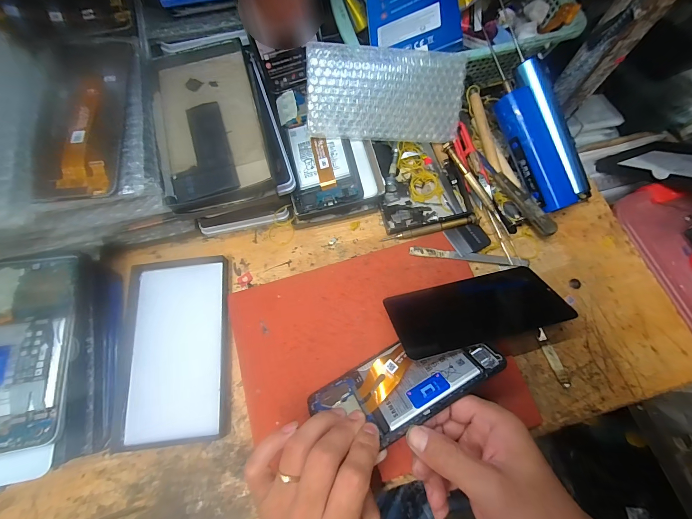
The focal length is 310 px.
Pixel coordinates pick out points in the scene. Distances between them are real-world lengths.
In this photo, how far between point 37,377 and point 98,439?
73 mm

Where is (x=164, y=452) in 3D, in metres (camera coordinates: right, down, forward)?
(-0.164, 0.175, 0.280)

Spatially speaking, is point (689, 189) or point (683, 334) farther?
point (689, 189)

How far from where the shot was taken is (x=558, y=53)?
1.246 ft

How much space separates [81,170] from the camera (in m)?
0.24

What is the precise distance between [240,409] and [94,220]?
211 mm

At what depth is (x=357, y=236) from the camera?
13.78 inches

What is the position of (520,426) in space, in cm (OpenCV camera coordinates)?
(12.8, 12.2, 22.7)

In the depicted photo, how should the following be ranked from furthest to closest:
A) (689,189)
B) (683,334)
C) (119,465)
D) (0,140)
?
(689,189), (683,334), (119,465), (0,140)

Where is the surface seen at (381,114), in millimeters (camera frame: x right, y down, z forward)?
(39, -157, 335)

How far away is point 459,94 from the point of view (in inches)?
13.32

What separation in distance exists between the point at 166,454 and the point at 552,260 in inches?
16.85

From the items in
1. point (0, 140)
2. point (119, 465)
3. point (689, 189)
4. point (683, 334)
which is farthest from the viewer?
point (689, 189)

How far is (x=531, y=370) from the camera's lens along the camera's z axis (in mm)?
301

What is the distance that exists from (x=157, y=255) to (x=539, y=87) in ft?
1.47

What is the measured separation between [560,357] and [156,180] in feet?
1.34

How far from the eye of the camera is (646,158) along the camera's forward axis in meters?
0.46

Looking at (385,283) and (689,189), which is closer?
(385,283)

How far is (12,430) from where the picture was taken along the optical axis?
237 mm

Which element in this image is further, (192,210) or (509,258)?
(509,258)

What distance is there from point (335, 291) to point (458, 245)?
0.467ft

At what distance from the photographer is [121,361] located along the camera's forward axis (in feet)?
0.98

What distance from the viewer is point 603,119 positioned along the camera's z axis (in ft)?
1.54
